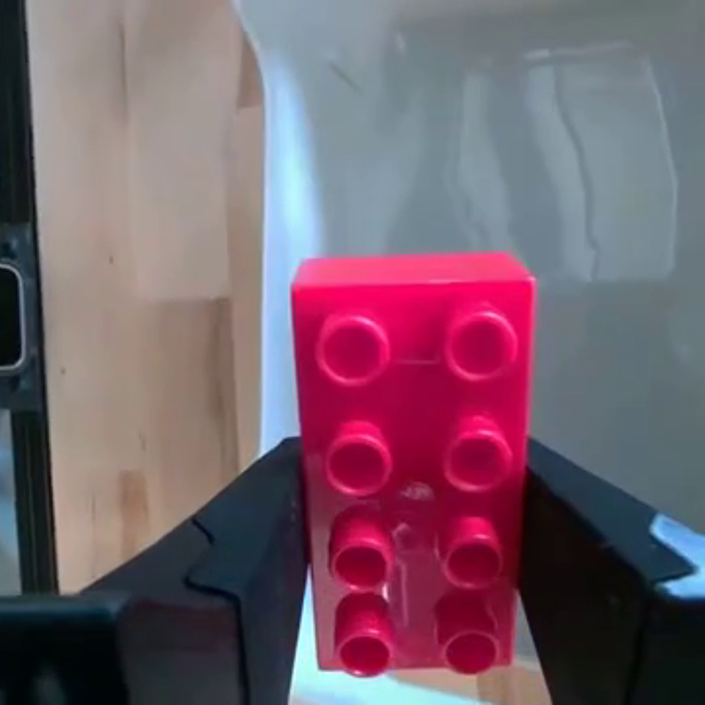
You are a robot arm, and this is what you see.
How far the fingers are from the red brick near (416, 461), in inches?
0.8 inches away.
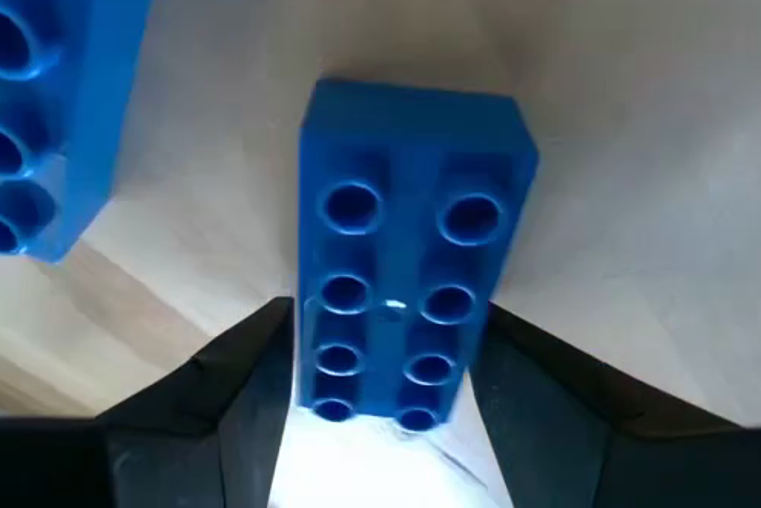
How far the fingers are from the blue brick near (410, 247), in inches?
1.6 inches away.
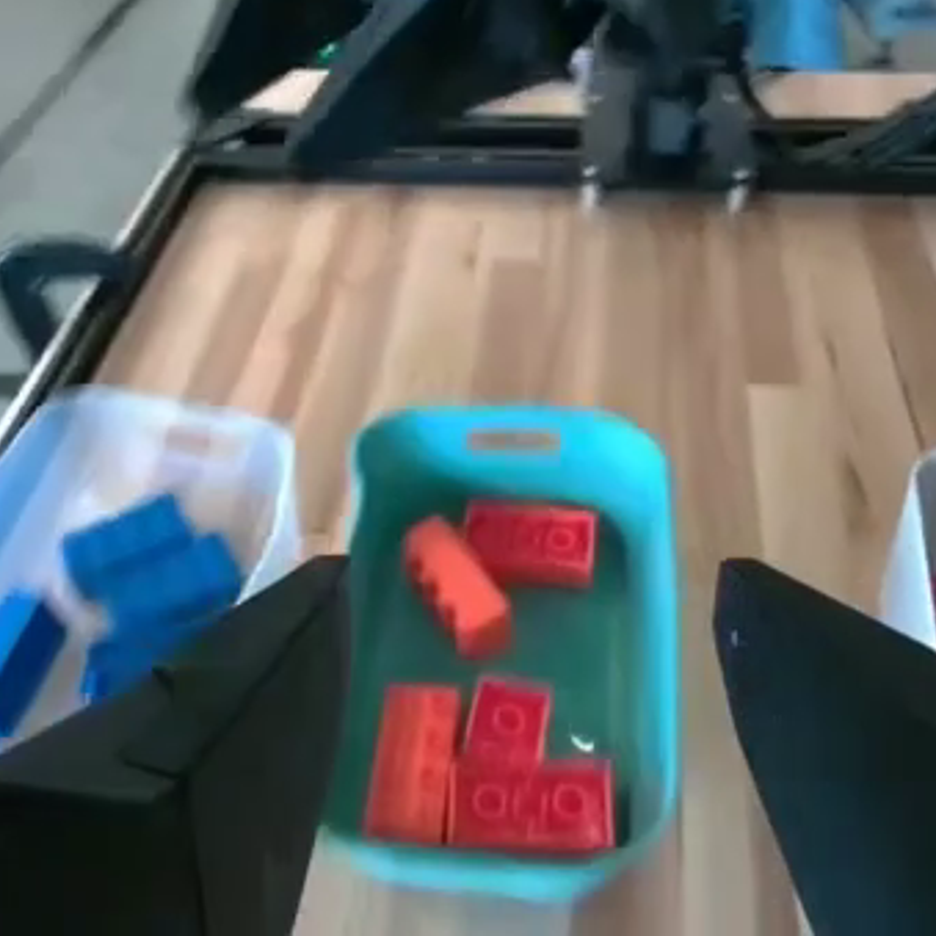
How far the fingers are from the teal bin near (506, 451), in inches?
12.7 inches away.
